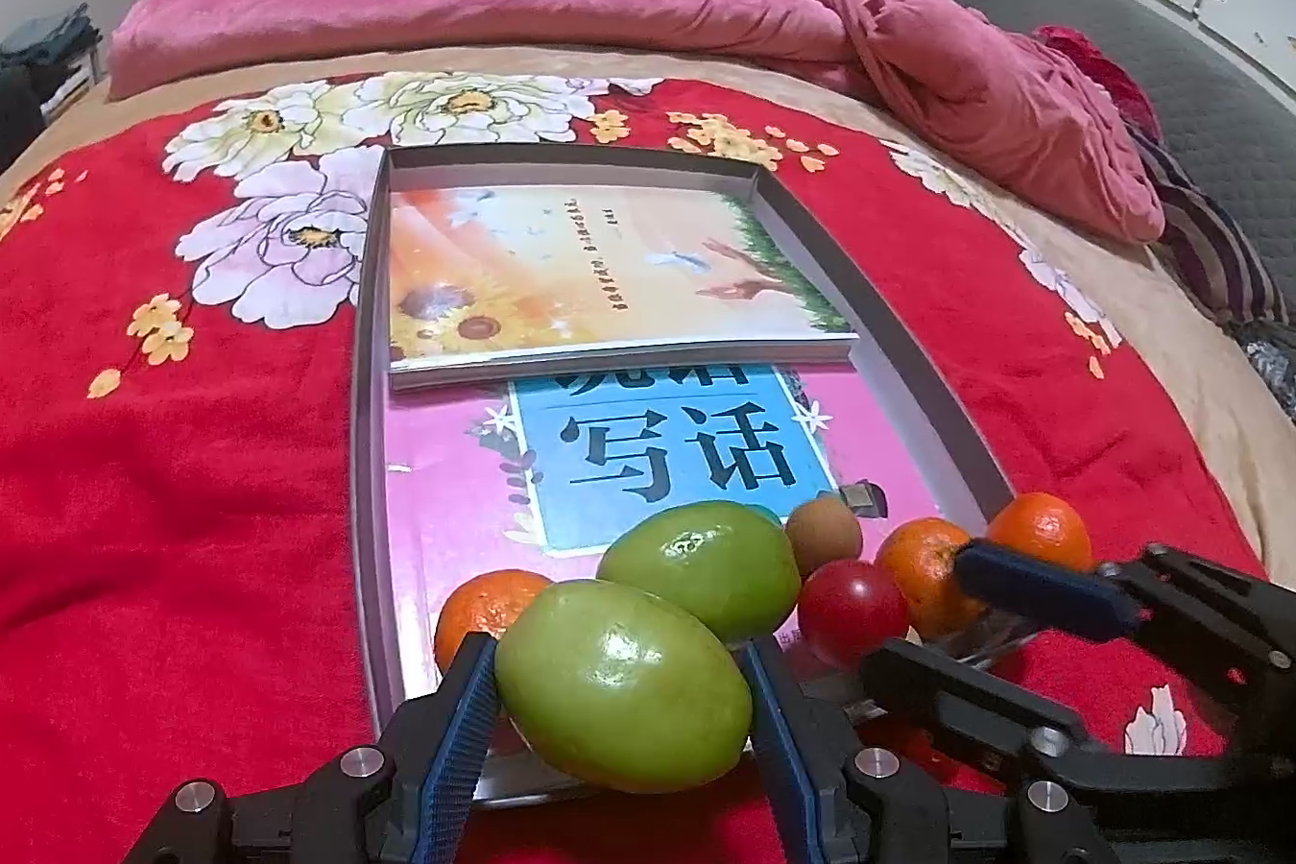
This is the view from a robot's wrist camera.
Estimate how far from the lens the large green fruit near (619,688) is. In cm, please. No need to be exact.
10
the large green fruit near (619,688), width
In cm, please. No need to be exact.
5
